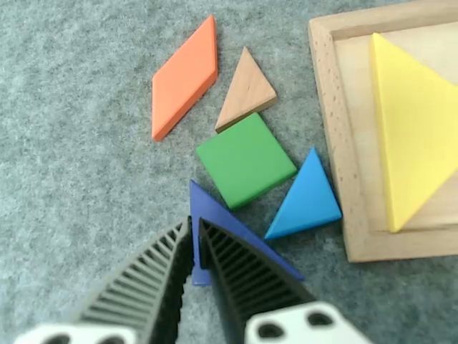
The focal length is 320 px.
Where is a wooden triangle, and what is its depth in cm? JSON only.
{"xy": [246, 91], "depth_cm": 16.2}
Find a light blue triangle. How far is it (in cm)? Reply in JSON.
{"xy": [305, 197], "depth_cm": 13.7}
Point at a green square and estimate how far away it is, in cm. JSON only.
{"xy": [246, 159], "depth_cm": 14.9}
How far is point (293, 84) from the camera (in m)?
0.17
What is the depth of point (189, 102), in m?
0.17
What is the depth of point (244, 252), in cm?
10.4
